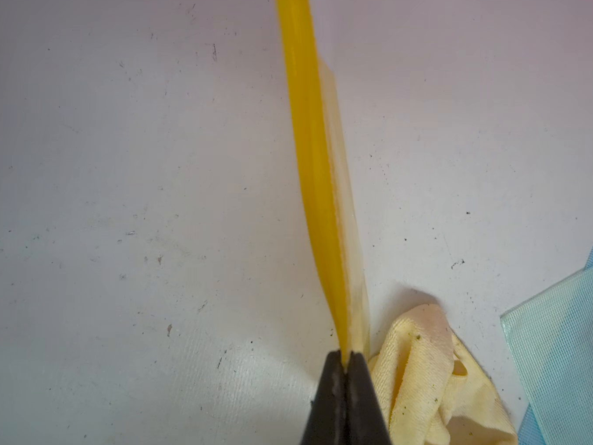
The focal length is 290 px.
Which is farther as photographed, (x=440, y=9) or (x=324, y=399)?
(x=440, y=9)

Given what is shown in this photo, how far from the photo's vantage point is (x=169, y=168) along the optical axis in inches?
12.03

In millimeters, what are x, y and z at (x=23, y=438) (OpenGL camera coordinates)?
(-236, -177, -311)

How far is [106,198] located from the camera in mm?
306

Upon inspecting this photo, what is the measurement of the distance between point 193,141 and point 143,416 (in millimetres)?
248

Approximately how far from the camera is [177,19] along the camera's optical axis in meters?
0.302

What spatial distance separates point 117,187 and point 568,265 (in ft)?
1.633

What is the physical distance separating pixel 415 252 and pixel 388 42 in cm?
21.9

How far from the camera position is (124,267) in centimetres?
30.8

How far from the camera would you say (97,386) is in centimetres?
31.0

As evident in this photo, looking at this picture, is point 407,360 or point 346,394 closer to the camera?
point 346,394

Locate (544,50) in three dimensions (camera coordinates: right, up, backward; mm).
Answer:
(300, 195, -304)

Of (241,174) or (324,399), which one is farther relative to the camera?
(241,174)

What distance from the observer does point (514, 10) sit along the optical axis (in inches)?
11.89

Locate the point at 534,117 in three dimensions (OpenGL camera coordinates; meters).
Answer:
(0.284, 0.117, -0.306)

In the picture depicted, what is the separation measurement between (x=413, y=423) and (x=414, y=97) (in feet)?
1.018

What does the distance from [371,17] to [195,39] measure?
0.186 m

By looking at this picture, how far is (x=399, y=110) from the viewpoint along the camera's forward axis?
0.305 meters

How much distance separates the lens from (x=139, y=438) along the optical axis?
1.023 feet

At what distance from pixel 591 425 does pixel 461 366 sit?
18.4 centimetres

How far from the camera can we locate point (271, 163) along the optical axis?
30.6 centimetres
